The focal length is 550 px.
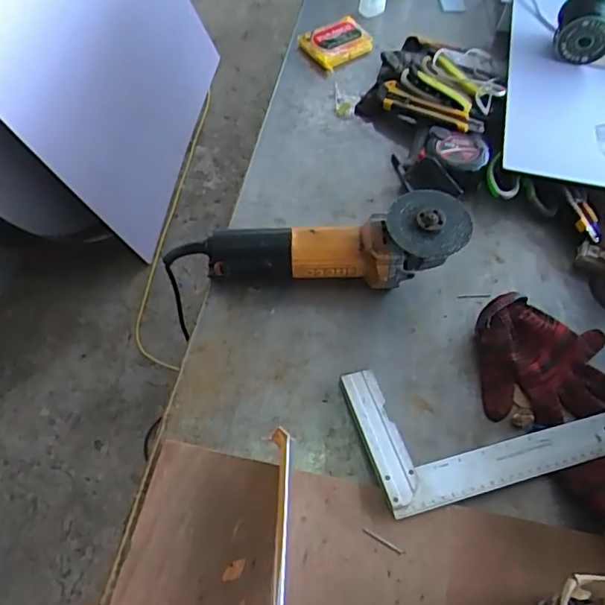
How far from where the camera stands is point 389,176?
0.73 m

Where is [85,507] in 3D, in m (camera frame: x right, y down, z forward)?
(-0.472, 0.445, 1.197)

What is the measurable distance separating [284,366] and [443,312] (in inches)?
7.61

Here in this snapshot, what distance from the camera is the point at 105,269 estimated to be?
1.42m

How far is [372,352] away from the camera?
60.3cm

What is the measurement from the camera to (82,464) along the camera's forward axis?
4.113 feet

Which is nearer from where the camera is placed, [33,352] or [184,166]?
[33,352]

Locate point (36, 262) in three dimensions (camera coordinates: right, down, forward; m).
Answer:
(-0.649, -0.097, 1.343)

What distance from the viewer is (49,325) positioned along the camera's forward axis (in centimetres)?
138.1

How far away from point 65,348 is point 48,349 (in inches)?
1.63

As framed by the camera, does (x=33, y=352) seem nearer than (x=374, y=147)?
No

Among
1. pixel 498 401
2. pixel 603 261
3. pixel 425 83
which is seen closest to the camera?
pixel 498 401

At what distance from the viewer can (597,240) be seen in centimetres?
65.9

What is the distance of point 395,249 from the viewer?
1.890 feet

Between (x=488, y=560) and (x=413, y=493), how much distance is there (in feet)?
0.28

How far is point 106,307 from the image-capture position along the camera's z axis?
56.57 inches

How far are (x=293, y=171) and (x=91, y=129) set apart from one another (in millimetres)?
930

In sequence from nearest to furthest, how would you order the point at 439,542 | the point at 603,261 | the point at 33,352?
the point at 439,542 < the point at 603,261 < the point at 33,352

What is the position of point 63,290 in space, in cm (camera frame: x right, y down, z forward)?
(-60.4, -3.1, 139.2)

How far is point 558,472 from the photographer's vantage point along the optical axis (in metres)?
0.53

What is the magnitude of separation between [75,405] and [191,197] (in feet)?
2.27

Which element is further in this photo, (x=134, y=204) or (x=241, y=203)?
(x=134, y=204)

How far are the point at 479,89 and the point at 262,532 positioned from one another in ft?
2.06
